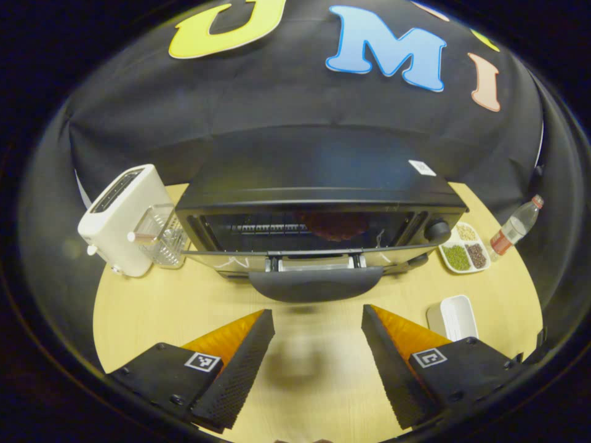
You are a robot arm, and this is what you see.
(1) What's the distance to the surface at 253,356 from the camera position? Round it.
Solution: Looks like 0.09 m.
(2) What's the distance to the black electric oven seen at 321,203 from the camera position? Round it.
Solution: Looks like 0.19 m.
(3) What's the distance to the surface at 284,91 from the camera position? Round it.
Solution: Looks like 0.38 m.
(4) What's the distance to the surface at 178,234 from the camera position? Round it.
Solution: Looks like 0.35 m.
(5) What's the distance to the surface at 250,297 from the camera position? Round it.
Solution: Looks like 0.31 m.
